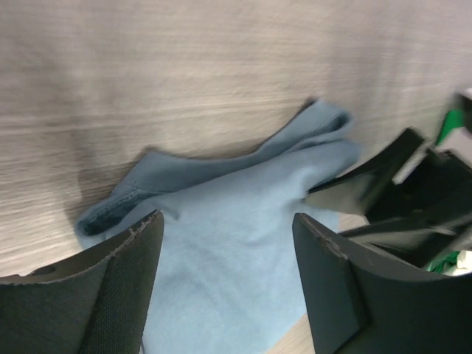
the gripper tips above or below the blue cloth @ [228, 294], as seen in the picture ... above
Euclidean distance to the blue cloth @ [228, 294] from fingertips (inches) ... 4.8
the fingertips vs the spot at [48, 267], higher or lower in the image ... higher
